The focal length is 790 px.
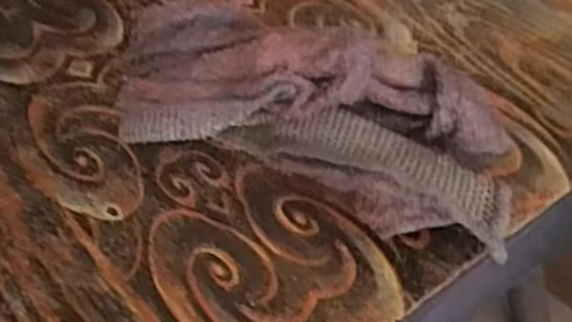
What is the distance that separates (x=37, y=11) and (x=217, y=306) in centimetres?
22.4

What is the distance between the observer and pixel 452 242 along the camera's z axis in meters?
0.311

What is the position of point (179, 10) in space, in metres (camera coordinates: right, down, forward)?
(-0.045, -0.064, 0.333)

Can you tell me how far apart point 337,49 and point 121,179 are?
109 millimetres

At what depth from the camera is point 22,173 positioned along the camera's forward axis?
338mm

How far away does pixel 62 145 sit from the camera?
35.0 cm

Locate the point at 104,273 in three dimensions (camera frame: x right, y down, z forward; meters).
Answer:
(-0.069, 0.043, 0.298)

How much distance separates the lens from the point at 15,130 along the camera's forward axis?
35.8 centimetres

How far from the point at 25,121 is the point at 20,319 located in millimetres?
112

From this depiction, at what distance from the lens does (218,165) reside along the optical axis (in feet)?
1.119

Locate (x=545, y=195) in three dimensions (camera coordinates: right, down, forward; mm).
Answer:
(110, 15, 333)

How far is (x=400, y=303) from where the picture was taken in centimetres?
29.1

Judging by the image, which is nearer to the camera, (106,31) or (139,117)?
(139,117)

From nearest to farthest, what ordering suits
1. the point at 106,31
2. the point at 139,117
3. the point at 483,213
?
1. the point at 483,213
2. the point at 139,117
3. the point at 106,31

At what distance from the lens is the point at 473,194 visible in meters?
0.299

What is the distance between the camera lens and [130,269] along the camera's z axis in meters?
0.300

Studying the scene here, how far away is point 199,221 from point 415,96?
101 millimetres

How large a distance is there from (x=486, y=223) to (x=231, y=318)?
9.9cm

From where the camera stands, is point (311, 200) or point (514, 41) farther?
point (514, 41)

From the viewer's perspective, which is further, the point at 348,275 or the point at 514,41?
the point at 514,41

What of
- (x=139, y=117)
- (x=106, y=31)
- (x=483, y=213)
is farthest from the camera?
(x=106, y=31)

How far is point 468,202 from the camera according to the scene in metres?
0.296

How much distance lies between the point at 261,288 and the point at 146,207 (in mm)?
63
